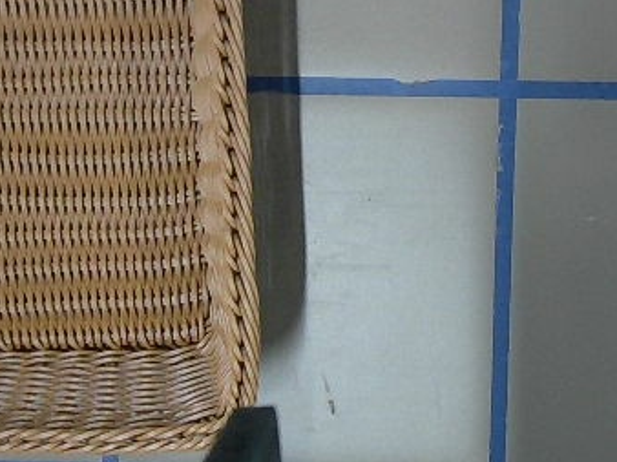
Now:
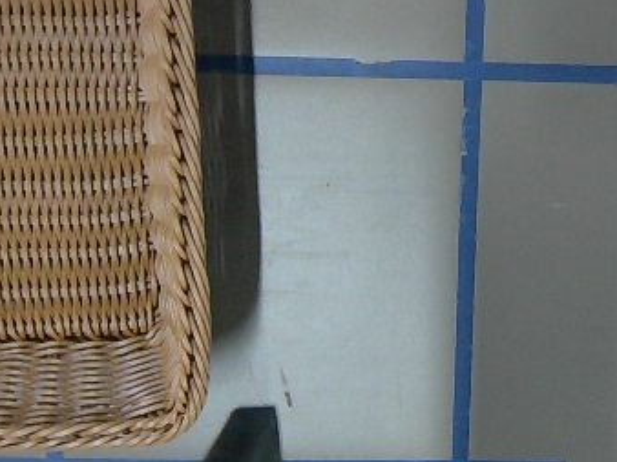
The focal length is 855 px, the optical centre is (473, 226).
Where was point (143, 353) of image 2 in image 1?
[194, 362]
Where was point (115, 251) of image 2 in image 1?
[169, 263]
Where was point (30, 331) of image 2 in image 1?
[89, 340]
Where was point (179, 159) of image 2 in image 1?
[231, 175]
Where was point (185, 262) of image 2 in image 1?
[236, 273]
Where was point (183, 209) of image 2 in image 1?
[234, 222]
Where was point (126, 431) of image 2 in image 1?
[180, 436]
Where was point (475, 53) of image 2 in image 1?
[510, 72]
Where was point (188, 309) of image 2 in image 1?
[239, 318]
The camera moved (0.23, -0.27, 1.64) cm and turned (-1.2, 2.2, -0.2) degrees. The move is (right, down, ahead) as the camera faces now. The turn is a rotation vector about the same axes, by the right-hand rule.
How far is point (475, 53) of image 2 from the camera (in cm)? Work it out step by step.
Same point in image 1: (510, 72)
Lens distortion: small
With the camera's turn undone = (510, 72) rotated by (1.2, -2.2, 0.2) degrees = (478, 54)
Shift in x = 478 - 475 = 3 px, too small to triangulate
Estimated depth ≈ 45.1 cm
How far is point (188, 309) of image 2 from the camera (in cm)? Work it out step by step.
Same point in image 1: (239, 318)
Lens distortion: small
With the camera's turn undone = (239, 318) rotated by (1.2, -2.2, 0.2) degrees = (204, 300)
Shift in x = 204 - 188 = 16 px
Pixels from centre = 204 - 473 = -269 px
Depth = (focal length · move right - pixels from centre · move ahead) / shift = (855 · 0.23 - (-269) · 1.64) / 16 = (196.65 - (-441.16)) / 16 = 637.81 / 16 = 39.9 cm
